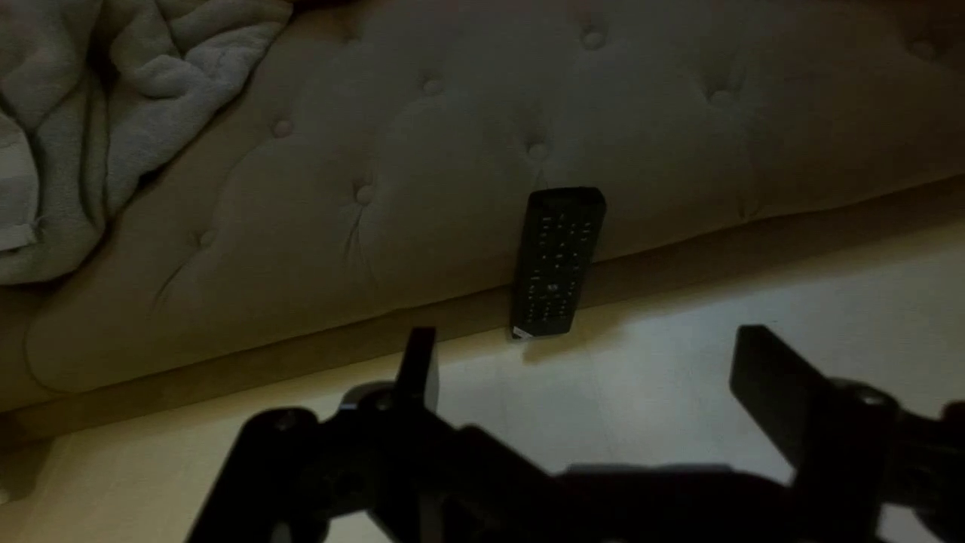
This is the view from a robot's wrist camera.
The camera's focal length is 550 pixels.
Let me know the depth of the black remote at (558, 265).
Its depth is about 41.7 cm.

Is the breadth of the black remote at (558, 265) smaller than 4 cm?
No

